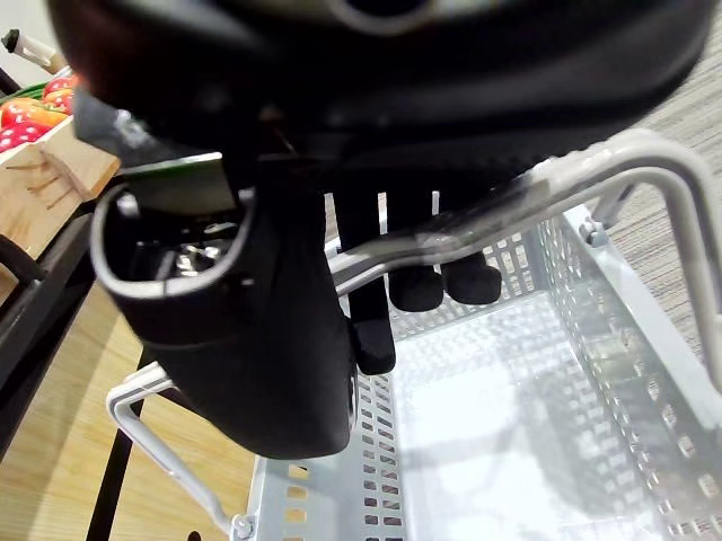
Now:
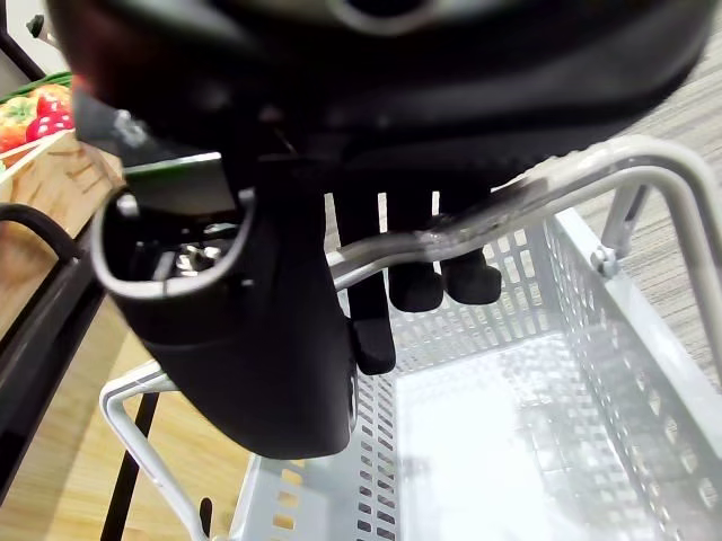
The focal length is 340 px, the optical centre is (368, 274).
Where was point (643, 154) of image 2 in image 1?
moved
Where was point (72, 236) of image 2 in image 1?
[34, 256]
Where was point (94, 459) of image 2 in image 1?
[64, 501]
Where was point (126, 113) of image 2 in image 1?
on the gripper
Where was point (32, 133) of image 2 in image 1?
out of view
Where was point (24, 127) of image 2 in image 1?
out of view
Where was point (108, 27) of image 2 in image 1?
on the gripper
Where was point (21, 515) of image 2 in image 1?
out of view
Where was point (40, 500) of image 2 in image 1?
out of view
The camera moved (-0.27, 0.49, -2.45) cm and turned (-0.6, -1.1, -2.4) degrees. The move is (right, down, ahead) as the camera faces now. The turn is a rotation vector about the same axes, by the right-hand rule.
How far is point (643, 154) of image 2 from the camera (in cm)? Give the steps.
In image 1: it moved, so can't triangulate
Estimated depth ≈ 7.4 cm
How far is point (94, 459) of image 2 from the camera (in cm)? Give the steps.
In image 1: (64, 501)
Lens distortion: too large to triangulate
Estimated depth ≈ 27.9 cm
